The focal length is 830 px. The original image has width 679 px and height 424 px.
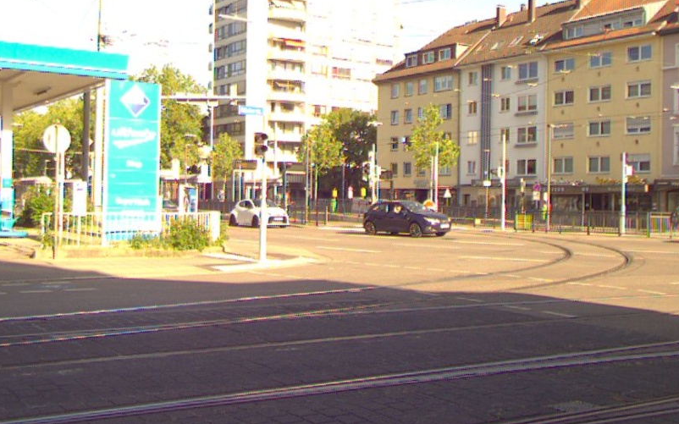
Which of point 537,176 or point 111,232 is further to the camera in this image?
point 537,176

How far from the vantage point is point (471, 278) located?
13.9m

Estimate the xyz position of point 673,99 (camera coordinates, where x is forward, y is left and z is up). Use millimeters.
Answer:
(65704, -24787, 8155)

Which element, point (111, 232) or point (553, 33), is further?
point (553, 33)

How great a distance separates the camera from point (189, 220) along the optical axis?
19.5 m

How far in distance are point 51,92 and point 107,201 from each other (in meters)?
11.0

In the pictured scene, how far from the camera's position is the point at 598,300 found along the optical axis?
1152 centimetres

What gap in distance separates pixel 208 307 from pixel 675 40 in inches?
2490

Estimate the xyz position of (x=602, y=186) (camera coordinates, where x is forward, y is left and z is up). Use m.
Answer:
(72.95, -21.79, 2.08)

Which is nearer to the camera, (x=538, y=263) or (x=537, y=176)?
(x=538, y=263)

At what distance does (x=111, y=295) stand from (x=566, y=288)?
21.9 ft

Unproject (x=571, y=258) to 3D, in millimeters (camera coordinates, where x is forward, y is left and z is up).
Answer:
(18957, -4980, -968)

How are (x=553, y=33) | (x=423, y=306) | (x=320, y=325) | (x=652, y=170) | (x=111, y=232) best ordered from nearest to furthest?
(x=320, y=325) < (x=423, y=306) < (x=111, y=232) < (x=652, y=170) < (x=553, y=33)

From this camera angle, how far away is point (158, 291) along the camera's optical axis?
36.8 feet

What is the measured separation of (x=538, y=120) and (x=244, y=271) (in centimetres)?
6389

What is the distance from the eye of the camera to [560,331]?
8700mm

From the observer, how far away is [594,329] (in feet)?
29.2

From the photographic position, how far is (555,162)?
74304mm

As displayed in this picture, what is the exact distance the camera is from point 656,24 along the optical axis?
216ft

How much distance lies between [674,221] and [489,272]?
22504mm

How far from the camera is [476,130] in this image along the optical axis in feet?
265

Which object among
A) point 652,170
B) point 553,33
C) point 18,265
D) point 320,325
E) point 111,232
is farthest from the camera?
point 553,33

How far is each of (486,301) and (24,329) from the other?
5.79 meters
